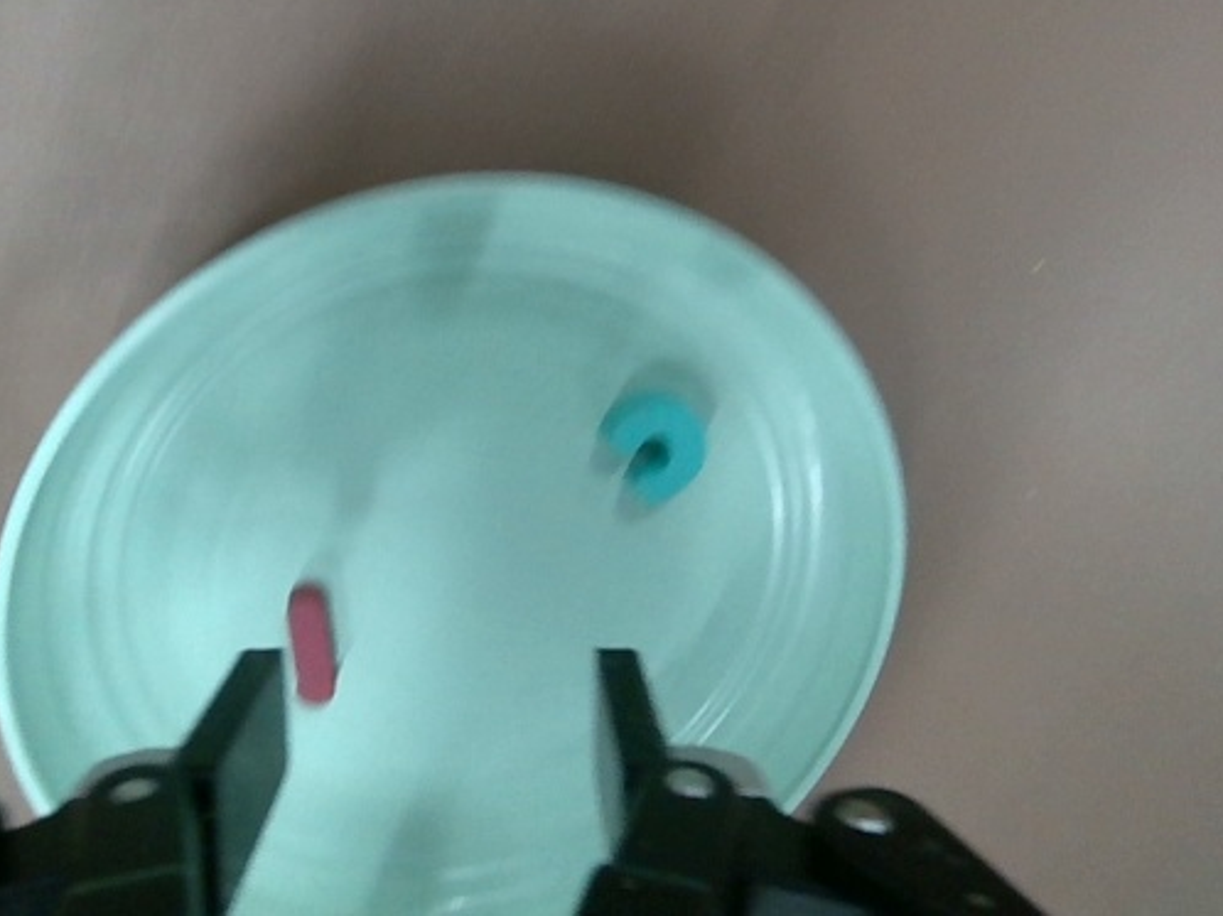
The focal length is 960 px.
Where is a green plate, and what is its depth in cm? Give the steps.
Pixel: (362, 406)
Opposite edges: (3, 545), (902, 545)
Size in pixels = 902 - 3 = 899 px
Physical size ≈ 19.0 cm
Distance = focal length × physical size / size in pixels = 960 × 19.0 / 899 = 20.3 cm
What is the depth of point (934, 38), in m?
0.214
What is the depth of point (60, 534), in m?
0.187
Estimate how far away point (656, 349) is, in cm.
21.0
